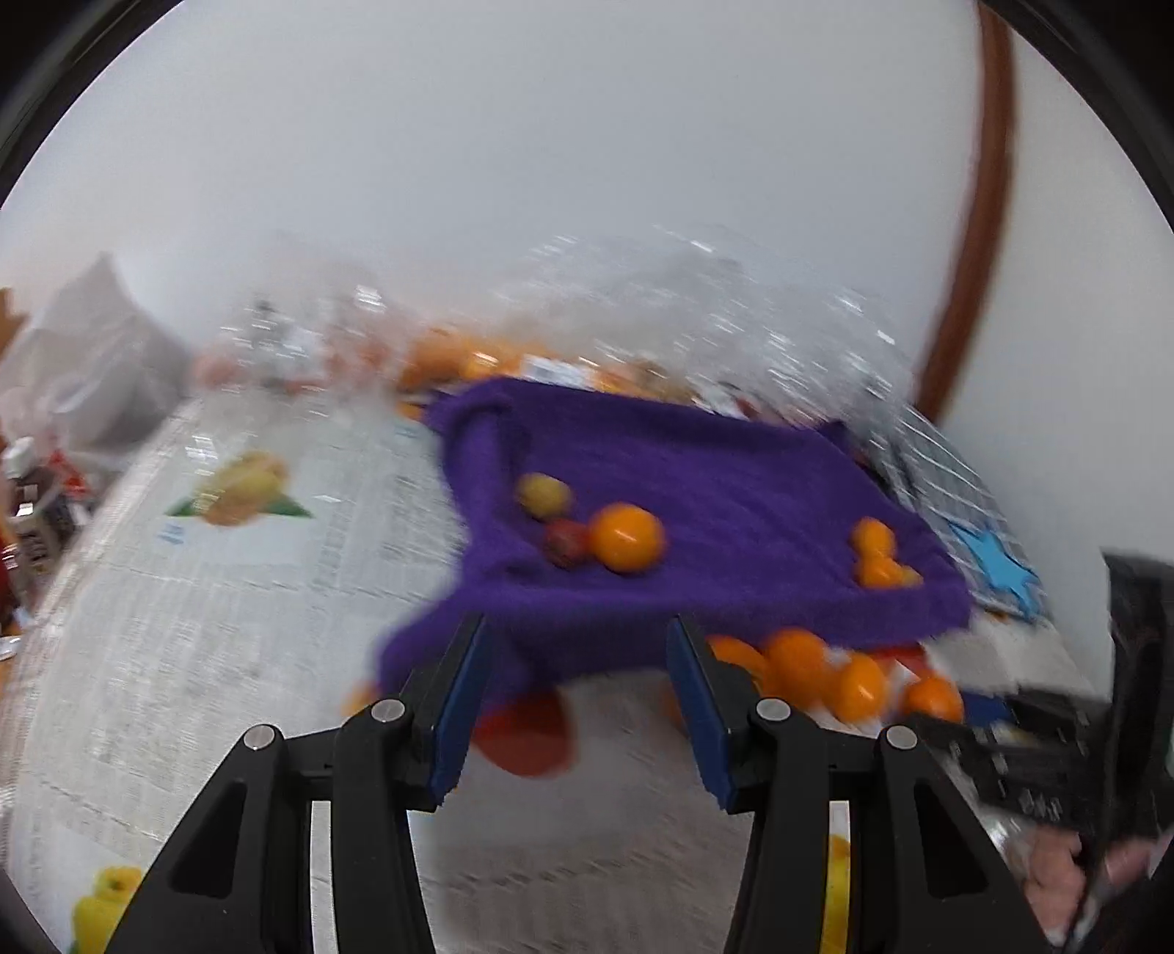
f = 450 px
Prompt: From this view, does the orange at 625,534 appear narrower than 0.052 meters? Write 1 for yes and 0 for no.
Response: 1

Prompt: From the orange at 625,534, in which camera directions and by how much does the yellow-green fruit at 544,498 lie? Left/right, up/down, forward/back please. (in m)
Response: left 0.040 meters, up 0.017 meters, forward 0.020 meters

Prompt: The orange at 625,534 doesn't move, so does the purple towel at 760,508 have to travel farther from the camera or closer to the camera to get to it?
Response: closer

